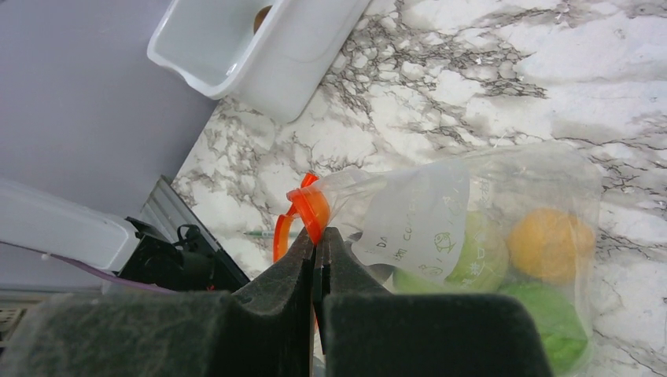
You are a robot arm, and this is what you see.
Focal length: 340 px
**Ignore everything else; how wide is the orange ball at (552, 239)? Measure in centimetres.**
Approximately 5.9 centimetres.

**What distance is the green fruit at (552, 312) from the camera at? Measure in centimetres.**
Approximately 26.2 centimetres.

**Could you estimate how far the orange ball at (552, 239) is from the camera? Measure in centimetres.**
Approximately 27.9 centimetres.

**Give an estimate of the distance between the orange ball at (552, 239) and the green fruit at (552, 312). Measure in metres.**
Approximately 0.058 metres.

